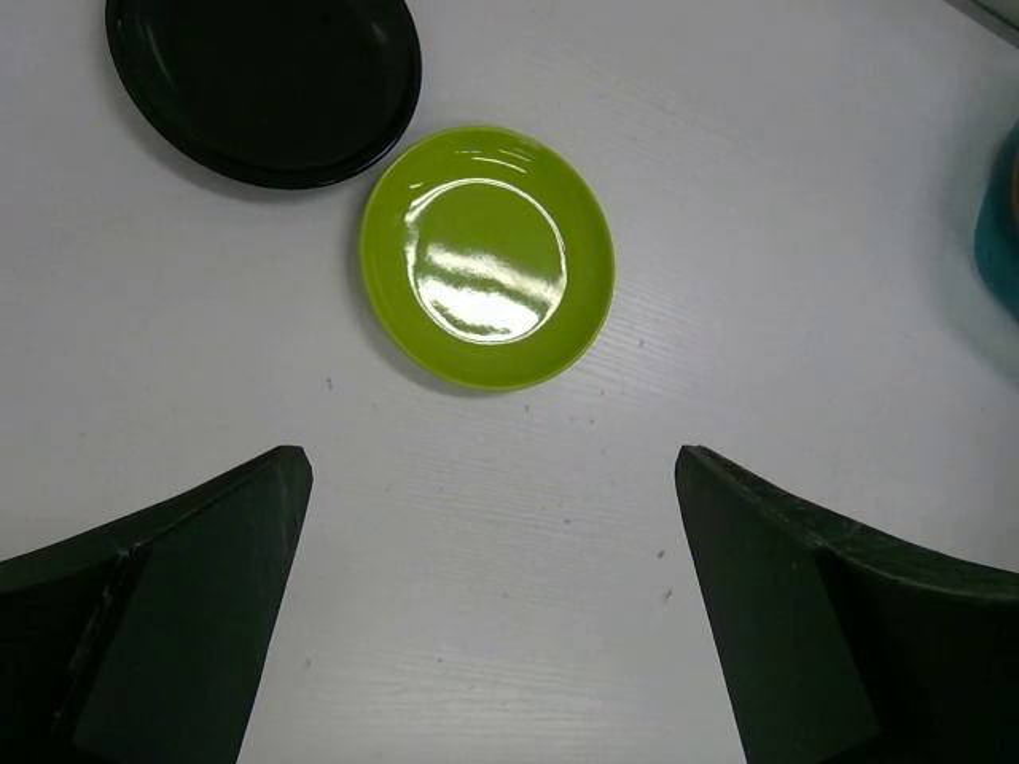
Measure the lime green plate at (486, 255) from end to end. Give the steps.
Real size ≈ 14.9 cm
Edges: (393, 165), (581, 353)
Size in pixels = √((581 - 393)² + (353 - 165)²) = 266 px
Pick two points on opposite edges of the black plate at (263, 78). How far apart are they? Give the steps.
Real size ≈ 14.0 cm
Edges: (129, 94), (417, 94)
Size in pixels = 417 - 129 = 288 px
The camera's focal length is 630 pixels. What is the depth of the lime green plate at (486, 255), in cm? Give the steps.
Distance from the camera = focal length · real size / size in pixels = 630 · 14.9 / 266 = 35.3 cm
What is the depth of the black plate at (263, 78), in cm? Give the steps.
Distance from the camera = focal length · real size / size in pixels = 630 · 14.0 / 288 = 30.6 cm
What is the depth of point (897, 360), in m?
0.477
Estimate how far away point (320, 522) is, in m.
0.329
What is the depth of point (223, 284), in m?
0.317
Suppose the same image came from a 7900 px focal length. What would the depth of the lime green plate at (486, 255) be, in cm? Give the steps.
Distance from the camera = focal length · real size / size in pixels = 7900 · 14.9 / 266 = 442.5 cm
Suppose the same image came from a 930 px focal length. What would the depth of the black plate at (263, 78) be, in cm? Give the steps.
Distance from the camera = focal length · real size / size in pixels = 930 · 14.0 / 288 = 45.2 cm
